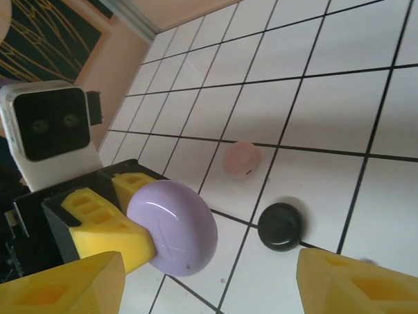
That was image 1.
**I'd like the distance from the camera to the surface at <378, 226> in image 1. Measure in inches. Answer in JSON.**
{"value_in": 9.2}

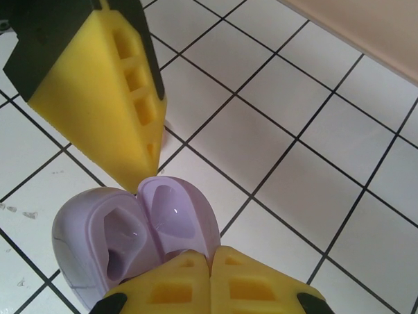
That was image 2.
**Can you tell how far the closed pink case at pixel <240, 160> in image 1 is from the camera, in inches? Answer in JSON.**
{"value_in": 13.4}

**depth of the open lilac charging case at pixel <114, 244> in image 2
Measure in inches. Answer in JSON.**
{"value_in": 3.1}

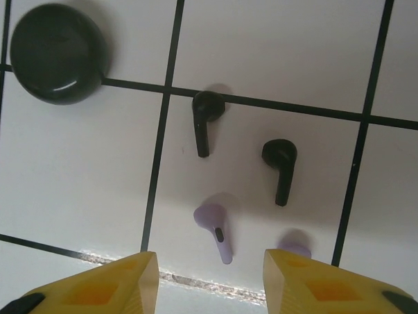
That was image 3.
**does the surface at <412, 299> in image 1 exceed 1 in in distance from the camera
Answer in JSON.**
{"value": true}

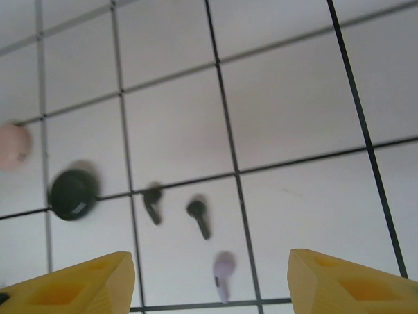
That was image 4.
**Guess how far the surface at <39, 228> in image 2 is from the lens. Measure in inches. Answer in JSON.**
{"value_in": 10.8}

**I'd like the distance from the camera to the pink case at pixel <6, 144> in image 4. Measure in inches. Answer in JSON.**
{"value_in": 11.0}

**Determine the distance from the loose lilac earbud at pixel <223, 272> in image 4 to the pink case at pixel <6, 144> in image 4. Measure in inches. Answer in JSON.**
{"value_in": 10.0}

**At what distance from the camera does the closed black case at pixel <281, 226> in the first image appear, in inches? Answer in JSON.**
{"value_in": 10.6}

